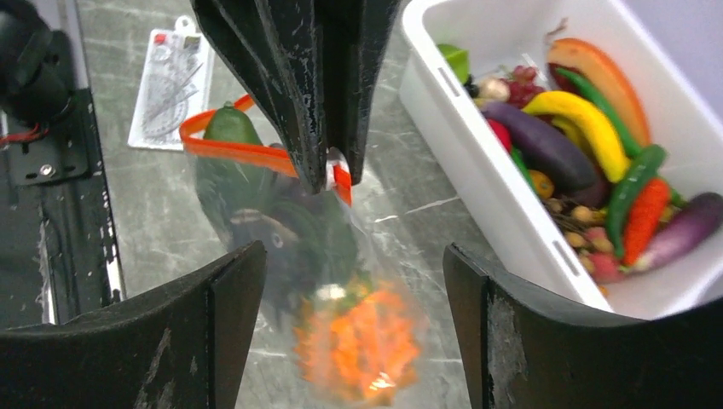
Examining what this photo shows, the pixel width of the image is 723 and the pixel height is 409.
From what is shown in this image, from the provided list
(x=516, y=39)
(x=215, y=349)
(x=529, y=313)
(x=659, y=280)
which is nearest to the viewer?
(x=529, y=313)

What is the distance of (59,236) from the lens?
0.388 meters

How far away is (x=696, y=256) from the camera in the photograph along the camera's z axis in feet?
1.391

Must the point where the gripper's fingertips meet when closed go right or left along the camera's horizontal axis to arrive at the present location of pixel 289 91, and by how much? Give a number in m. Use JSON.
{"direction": "left", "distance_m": 0.018}

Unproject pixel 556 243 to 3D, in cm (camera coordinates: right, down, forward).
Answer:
(17.8, 3.8, 34.8)

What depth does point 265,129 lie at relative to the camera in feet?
1.419

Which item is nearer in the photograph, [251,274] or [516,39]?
[251,274]

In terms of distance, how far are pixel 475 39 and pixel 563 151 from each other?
0.654ft

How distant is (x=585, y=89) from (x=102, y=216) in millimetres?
631

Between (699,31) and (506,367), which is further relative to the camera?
(699,31)

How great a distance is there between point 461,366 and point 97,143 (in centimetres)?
50.2

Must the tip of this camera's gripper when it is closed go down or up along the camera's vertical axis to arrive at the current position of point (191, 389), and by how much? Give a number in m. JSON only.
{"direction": "down", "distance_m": 0.024}

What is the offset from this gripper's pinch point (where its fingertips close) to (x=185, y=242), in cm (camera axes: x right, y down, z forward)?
(-20.1, 2.6, 26.7)

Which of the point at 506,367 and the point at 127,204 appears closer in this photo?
the point at 506,367

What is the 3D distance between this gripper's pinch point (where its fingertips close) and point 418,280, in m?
0.327

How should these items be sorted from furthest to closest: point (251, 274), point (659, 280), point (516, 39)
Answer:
point (516, 39)
point (659, 280)
point (251, 274)

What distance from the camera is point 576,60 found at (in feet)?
1.732

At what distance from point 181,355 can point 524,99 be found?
55.3cm

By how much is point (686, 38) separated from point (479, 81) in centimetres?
25.8

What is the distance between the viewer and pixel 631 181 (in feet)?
1.518

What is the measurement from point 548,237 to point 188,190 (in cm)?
39.4

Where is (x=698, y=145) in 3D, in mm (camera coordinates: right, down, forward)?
(421, -73, 466)

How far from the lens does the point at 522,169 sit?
46.9 centimetres

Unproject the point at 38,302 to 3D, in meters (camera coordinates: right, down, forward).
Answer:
(-0.328, 0.099, 0.364)

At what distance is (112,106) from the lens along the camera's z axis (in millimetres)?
446

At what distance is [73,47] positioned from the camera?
456 mm

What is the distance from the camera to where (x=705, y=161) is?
1.524 feet
